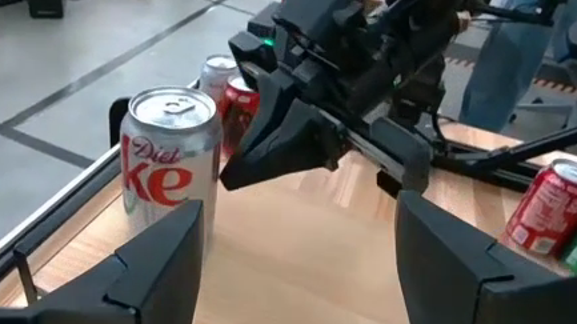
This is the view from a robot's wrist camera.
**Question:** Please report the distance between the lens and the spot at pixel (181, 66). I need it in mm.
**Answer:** Approximately 2835 millimeters.

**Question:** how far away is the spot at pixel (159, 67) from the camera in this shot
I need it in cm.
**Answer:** Approximately 278.7 centimeters.

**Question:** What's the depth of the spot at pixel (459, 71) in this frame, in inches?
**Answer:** Approximately 122.8 inches.

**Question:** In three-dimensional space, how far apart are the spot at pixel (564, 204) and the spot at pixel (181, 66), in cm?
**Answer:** Approximately 259.3 centimeters.

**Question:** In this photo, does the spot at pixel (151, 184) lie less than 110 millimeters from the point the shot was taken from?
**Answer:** No.

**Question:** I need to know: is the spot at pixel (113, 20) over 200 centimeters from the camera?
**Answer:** Yes.

